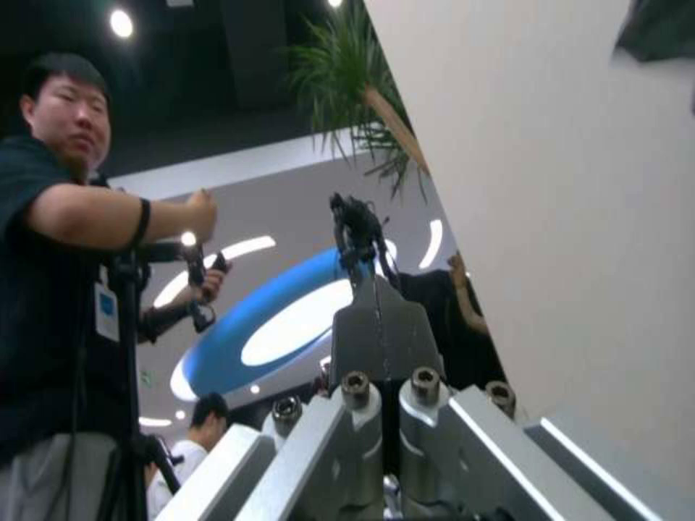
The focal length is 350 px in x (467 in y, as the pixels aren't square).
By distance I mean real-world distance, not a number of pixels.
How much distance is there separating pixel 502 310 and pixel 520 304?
0.053m

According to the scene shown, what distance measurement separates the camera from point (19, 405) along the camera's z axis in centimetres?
67.4

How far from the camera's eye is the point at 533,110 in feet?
1.546

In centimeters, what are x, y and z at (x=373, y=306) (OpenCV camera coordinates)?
(0.9, 1.2, 13.0)

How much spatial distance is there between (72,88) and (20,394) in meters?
0.538

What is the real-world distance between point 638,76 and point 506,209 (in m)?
0.234

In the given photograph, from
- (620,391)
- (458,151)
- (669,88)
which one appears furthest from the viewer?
(458,151)

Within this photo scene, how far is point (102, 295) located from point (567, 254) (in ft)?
3.091

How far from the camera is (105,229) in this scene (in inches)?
27.27

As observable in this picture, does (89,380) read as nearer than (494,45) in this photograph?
No

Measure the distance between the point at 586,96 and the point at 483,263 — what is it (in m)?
0.294

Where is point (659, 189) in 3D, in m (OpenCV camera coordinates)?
(0.306, -0.056, 0.341)

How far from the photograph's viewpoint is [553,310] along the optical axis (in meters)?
0.503

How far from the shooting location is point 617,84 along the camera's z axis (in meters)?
0.359

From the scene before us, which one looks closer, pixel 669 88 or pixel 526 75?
pixel 669 88

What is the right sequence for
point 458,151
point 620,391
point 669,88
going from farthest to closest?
point 458,151 > point 620,391 > point 669,88

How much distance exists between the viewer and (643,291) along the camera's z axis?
0.373m

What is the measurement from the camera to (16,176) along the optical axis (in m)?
0.683

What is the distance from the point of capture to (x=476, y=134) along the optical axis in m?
0.597

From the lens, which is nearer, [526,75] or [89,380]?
[526,75]

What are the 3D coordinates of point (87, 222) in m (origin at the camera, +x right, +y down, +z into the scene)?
(-0.502, -0.061, 0.672)

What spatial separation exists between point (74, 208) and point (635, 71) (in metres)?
0.868

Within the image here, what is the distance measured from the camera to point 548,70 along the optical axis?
435mm
